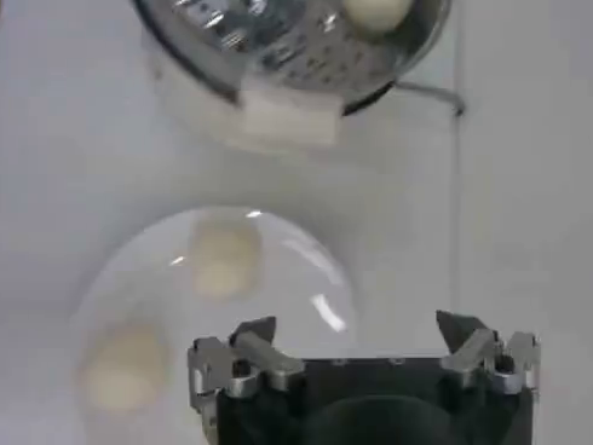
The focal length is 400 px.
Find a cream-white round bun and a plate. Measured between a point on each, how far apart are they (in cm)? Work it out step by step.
Cream-white round bun: at (379, 23), depth: about 40.4 cm
Plate: at (142, 293), depth: about 42.8 cm
Difference across the image: about 38.1 cm
Depth difference = 42.8 - 40.4 = 2.4 cm
Distance = sqrt(difference across the image^2 + depth difference^2) = sqrt(38.1^2 + 2.4^2) = 38.2 cm
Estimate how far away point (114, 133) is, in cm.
44.8
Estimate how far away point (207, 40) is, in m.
0.29
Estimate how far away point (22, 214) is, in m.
0.41
